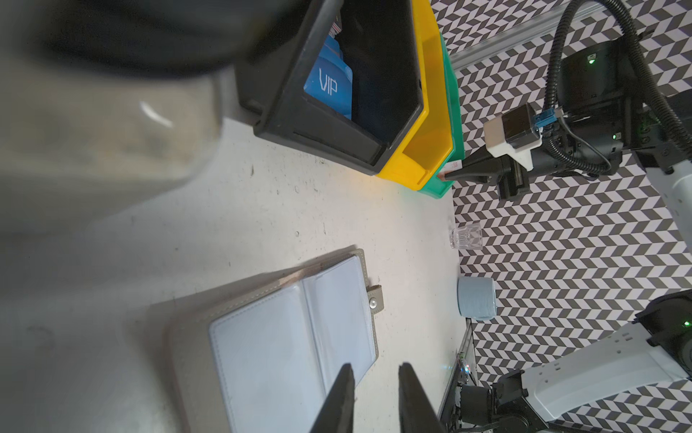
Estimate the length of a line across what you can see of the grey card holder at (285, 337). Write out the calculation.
True size ~ 14.6 cm
Edges: (182, 403), (372, 318)
Size in pixels = sqrt((372 - 182)**2 + (403 - 318)**2) = 208 px
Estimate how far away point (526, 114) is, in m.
0.248
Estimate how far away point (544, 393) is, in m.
0.407
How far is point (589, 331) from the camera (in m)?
0.656
